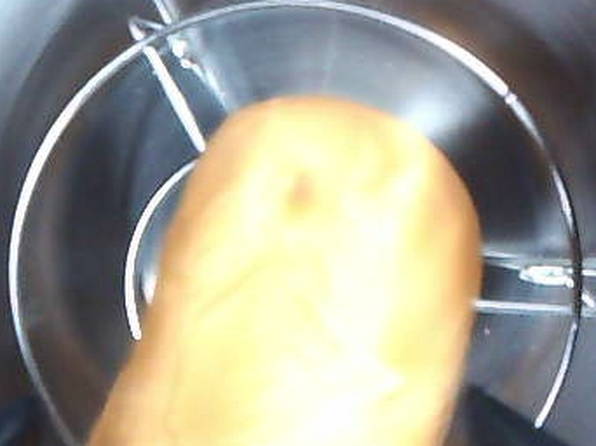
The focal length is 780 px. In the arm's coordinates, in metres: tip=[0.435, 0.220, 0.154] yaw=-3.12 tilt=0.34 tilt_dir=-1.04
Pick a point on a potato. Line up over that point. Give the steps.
Potato: pixel (283, 371)
Spot straight below the gripper: (259, 419)
Error right in the image ≈ 0.005 m
Error up in the image ≈ 0.012 m
Image right, in the arm's axes = (cos(yaw), sin(yaw)) = (cos(-3.12), sin(-3.12)) = (-1.000, -0.022)
Image up, in the arm's axes = (-sin(yaw), cos(yaw)) = (0.022, -1.000)
Move = error right × image right + error up × image up = 0.005 × (-1.000, -0.022) + 0.012 × (0.022, -1.000) = (-0.005, -0.012) m
Target = tip + move = (0.435, 0.220) + (-0.005, -0.012) = (0.430, 0.208) m
Distance to move = √((-0.005)² + (-0.012)²) = 0.013 m
Lined up to begin with (within 0.02 m)? 0.013 < 0.02, so yes
